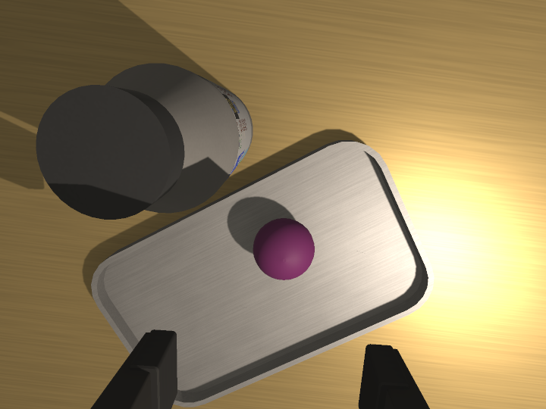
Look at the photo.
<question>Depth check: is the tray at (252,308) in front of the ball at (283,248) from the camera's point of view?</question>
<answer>no</answer>
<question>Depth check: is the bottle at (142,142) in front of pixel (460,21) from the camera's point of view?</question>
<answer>yes</answer>
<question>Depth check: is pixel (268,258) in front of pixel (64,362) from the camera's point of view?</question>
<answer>yes</answer>
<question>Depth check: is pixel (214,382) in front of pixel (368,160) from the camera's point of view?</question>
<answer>no</answer>
